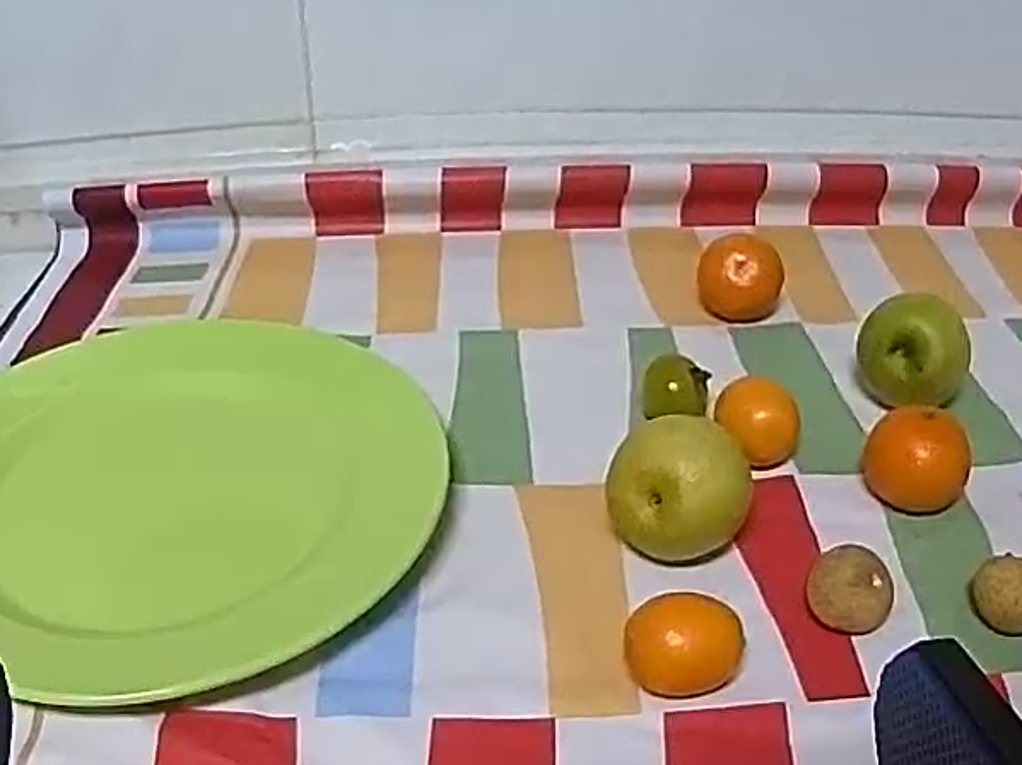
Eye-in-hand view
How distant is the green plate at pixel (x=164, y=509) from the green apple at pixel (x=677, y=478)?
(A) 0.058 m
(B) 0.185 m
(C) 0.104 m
B
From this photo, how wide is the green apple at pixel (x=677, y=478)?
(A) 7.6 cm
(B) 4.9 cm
B
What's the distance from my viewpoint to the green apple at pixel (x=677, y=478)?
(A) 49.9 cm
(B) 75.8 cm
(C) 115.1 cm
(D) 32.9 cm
D
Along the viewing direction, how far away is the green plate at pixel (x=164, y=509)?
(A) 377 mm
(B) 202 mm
A
